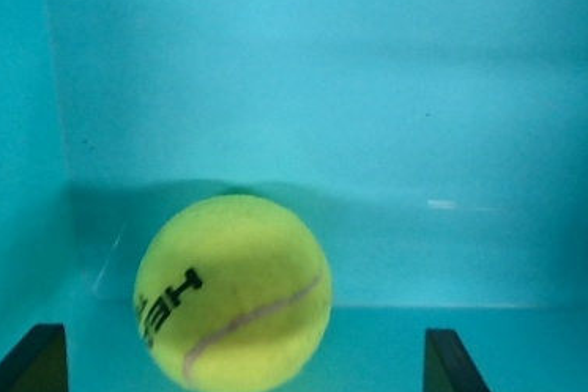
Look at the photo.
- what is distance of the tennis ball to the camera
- Around 186 mm.
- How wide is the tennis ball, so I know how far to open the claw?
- Around 64 mm.
